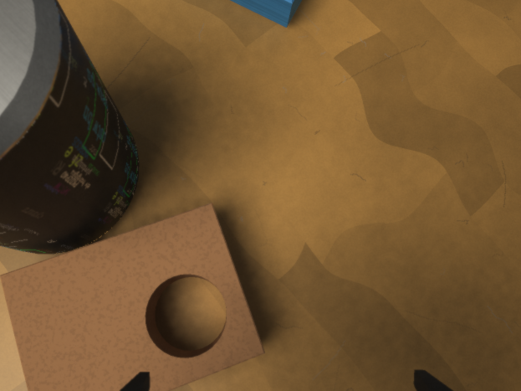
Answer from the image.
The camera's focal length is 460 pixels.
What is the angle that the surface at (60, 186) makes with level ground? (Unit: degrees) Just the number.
90
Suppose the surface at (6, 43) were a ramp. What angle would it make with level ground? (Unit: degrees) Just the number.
0
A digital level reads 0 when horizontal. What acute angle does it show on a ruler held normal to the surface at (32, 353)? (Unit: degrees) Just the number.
90
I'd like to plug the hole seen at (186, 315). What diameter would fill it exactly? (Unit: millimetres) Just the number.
30
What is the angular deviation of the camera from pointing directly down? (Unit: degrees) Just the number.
13
